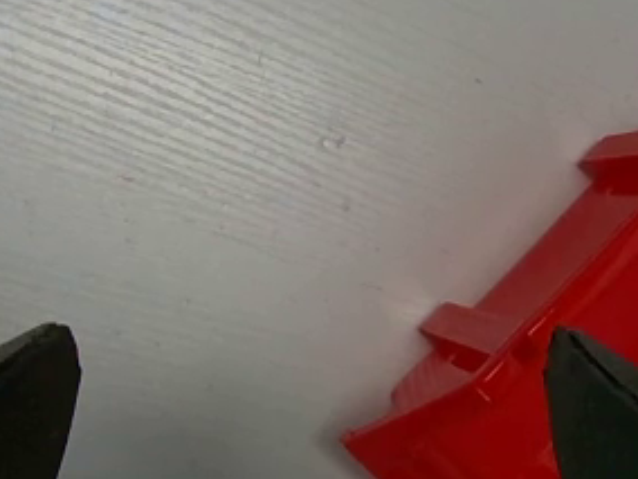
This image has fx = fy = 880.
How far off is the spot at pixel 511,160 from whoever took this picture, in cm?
33.0cm
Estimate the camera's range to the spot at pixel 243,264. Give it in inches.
12.2in
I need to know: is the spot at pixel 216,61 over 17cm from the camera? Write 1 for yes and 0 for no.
1
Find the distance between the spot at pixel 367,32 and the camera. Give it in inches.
12.5in
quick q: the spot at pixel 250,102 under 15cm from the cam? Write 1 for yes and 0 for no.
0
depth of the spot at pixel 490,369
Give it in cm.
24.8cm
